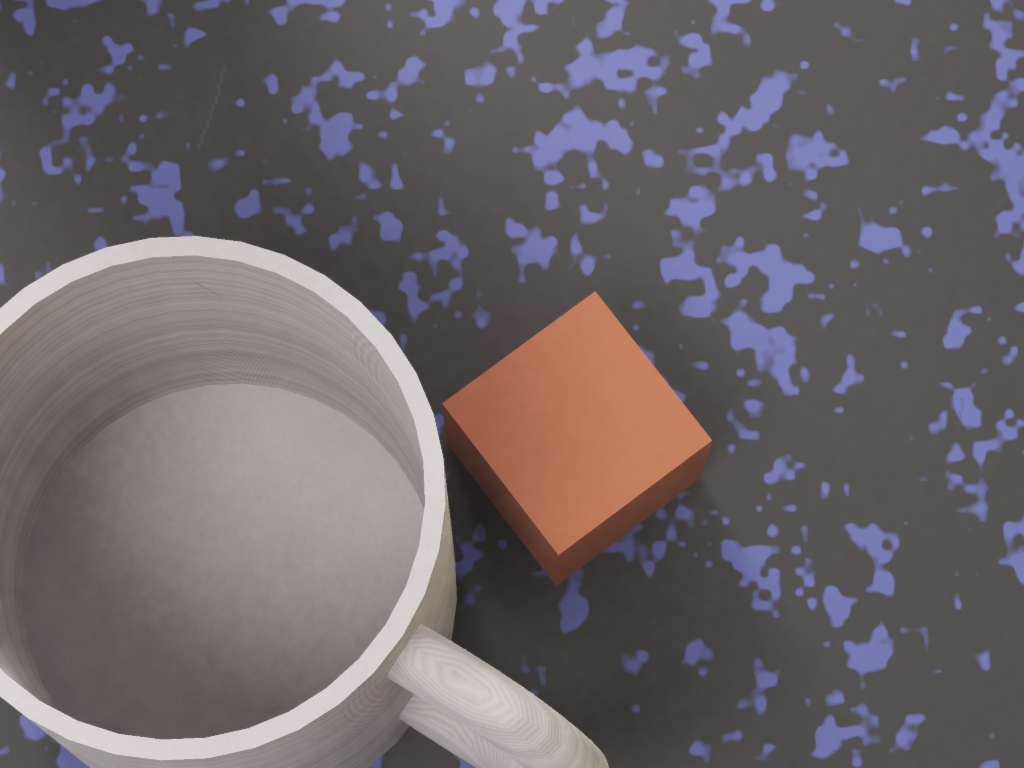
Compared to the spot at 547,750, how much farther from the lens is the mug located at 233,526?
8.0 cm.
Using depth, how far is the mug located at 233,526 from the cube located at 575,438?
6.7 cm.
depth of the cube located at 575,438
53.5 cm.
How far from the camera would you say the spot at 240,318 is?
51.8 cm.
